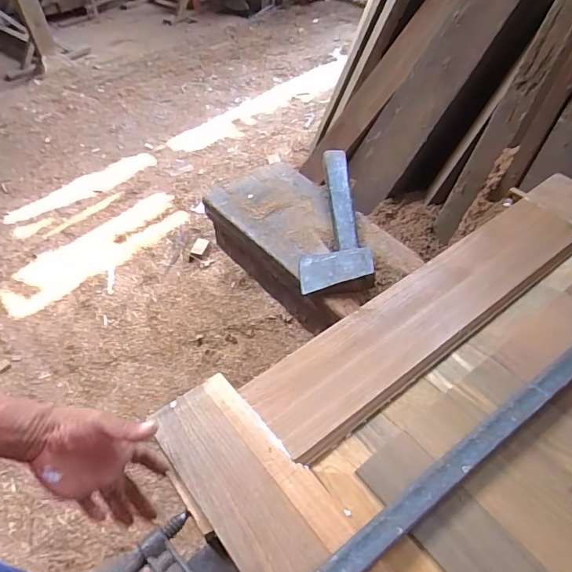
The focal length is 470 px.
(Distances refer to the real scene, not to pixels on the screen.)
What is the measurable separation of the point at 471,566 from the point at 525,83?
3.813 ft

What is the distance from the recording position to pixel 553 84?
3.677 feet

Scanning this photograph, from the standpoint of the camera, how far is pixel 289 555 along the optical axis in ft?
1.436

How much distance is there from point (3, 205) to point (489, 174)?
195.3cm

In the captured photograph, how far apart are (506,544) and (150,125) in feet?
8.294

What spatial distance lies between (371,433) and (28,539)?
3.552 ft

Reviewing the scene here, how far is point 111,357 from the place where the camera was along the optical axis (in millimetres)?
1519

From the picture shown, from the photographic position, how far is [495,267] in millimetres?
689

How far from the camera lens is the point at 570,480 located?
1.597ft

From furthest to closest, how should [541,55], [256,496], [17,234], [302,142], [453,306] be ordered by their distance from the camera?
[302,142], [17,234], [541,55], [453,306], [256,496]

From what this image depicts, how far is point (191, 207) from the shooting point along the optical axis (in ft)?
6.600

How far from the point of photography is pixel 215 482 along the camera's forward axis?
18.95 inches

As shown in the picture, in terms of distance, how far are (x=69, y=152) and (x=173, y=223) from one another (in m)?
0.790

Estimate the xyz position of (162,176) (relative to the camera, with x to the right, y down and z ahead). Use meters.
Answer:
(-0.572, -0.508, 2.180)

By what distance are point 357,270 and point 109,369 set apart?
1.088m

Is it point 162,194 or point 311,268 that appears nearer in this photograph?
point 311,268

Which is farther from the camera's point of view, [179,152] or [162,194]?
[179,152]

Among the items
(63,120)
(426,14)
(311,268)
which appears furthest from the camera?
(63,120)

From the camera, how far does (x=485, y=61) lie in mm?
1290

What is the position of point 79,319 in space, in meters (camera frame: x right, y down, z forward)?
(-0.722, 0.119, 1.624)

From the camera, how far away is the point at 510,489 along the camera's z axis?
0.481 m

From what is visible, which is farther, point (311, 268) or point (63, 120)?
point (63, 120)

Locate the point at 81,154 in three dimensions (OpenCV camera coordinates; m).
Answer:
(-0.997, -0.639, 2.292)
